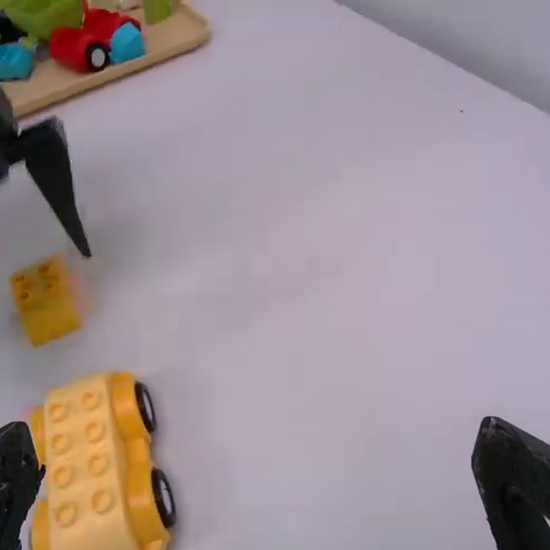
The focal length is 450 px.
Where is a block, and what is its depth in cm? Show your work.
Position in the image: (46, 297)
Endpoints: (33, 266), (63, 335)
Size in pixels = √((63 − 33)² + (335 − 266)²) = 75 px
True size ≈ 5.1 cm
Depth = focal length × true size ÷ size in pixels = 450 × 5.1 ÷ 75 = 30.6 cm
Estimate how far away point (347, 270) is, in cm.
30.2
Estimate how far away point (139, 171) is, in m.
0.381
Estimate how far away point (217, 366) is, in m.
0.270
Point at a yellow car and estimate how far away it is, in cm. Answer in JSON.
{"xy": [109, 501], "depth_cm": 19.3}
